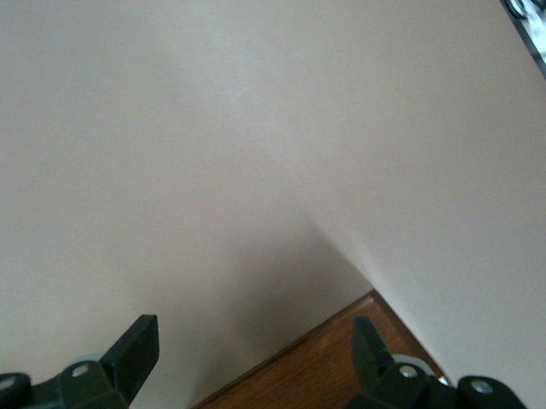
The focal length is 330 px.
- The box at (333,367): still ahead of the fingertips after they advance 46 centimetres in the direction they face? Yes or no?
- No
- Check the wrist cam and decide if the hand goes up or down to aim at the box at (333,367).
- Down
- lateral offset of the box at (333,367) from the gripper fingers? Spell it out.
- Eight centimetres right
